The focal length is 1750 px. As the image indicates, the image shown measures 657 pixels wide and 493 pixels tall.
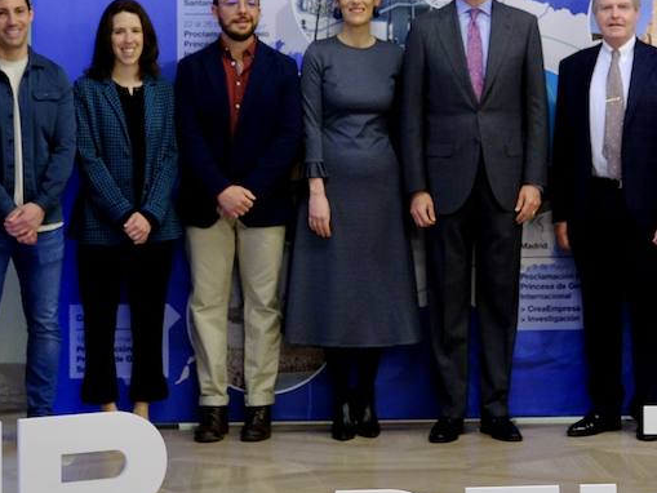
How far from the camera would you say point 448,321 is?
21.1 ft

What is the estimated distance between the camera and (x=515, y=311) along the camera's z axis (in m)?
6.48

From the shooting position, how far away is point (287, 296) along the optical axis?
6.52 m

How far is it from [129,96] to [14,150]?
482mm

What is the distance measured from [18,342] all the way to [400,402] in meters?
1.65

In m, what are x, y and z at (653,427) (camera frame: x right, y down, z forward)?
(0.88, 0.49, 4.72)

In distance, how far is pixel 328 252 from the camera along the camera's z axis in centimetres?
640

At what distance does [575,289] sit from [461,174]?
76 cm

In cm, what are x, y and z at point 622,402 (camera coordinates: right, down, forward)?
(113, 60, 666)

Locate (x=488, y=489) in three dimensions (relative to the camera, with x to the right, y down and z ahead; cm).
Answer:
(36, 54, 388)

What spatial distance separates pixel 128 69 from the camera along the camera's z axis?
6468 mm

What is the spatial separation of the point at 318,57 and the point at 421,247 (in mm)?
829

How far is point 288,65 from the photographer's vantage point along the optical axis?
21.2 feet

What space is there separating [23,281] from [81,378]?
1.72 ft

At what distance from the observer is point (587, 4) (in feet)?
22.0

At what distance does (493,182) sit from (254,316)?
40.0 inches

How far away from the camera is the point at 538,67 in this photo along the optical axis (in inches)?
250

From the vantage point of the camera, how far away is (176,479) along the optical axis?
18.7 ft
